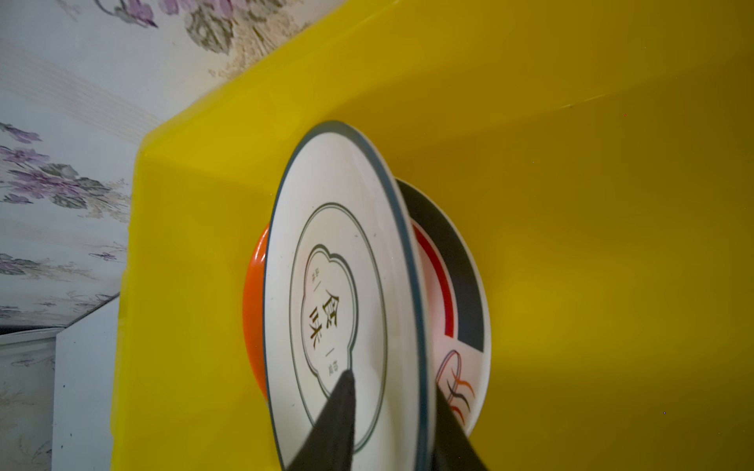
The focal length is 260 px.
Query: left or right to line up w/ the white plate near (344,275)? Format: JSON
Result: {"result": "left"}
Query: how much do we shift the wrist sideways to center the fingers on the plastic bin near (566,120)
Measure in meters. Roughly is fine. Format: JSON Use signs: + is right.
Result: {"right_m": 0.10}
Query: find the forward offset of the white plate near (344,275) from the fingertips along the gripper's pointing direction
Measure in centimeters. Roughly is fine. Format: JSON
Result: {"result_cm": 4}
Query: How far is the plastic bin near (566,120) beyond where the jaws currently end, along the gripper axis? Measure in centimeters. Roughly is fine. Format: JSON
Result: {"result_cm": 8}
